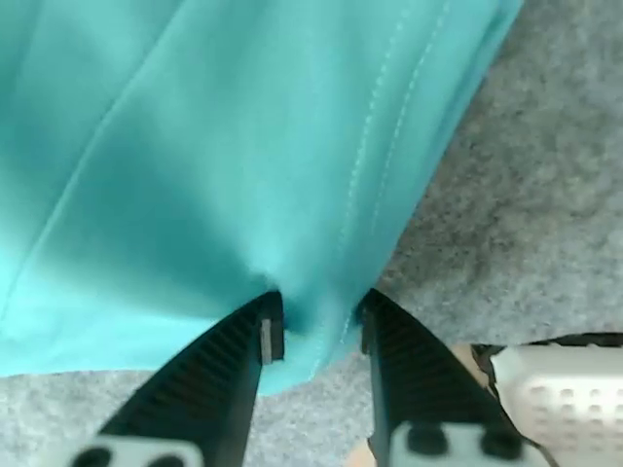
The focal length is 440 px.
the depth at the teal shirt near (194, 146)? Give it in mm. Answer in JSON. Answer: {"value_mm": 102}
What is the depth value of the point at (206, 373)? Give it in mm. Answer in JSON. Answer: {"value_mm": 97}
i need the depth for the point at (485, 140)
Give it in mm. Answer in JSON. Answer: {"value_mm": 113}
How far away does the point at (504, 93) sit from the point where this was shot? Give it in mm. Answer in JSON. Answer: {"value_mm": 107}
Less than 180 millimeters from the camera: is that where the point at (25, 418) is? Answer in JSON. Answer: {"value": true}
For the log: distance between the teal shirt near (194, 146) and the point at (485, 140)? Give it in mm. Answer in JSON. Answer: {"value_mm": 73}
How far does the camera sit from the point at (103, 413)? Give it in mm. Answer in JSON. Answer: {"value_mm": 141}
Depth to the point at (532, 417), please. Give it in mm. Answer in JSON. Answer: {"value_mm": 148}
